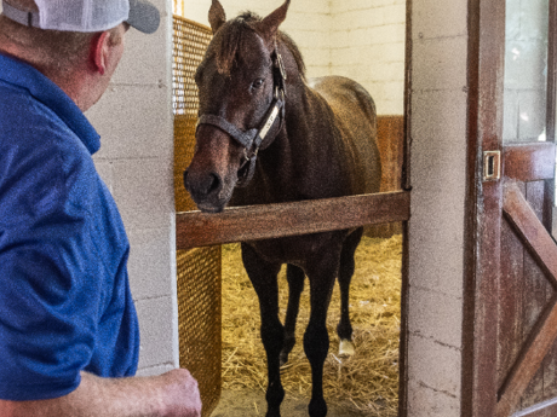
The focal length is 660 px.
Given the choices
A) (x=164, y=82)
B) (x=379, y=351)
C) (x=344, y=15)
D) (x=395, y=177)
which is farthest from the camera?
(x=344, y=15)

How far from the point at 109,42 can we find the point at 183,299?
1.80 meters

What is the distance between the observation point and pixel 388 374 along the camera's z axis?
362 centimetres

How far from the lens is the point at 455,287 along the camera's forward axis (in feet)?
8.14

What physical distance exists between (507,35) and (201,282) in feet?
5.33

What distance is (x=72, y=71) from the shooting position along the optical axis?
36.7 inches

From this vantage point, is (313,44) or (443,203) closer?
(443,203)

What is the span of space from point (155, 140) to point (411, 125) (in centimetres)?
119

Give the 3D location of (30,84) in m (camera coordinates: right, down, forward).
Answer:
(-0.34, -0.17, 0.87)

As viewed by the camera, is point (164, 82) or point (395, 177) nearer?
point (164, 82)

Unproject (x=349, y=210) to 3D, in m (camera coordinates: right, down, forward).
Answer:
(0.25, 0.01, 2.36)

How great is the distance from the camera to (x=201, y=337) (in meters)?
2.93

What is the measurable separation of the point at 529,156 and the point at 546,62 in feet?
1.29

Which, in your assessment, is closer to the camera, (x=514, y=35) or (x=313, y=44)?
(x=514, y=35)

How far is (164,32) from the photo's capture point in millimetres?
1716

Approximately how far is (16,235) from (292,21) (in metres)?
7.62

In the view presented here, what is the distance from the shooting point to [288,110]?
2627mm

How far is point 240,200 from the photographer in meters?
2.90

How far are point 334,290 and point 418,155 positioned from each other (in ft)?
9.42

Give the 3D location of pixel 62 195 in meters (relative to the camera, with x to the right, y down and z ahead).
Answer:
(-0.26, -0.02, 0.79)

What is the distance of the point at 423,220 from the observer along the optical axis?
101 inches

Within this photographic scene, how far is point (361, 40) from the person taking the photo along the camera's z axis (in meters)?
8.06

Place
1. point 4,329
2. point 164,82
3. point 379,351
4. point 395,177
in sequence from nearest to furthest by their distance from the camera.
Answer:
point 4,329 → point 164,82 → point 379,351 → point 395,177
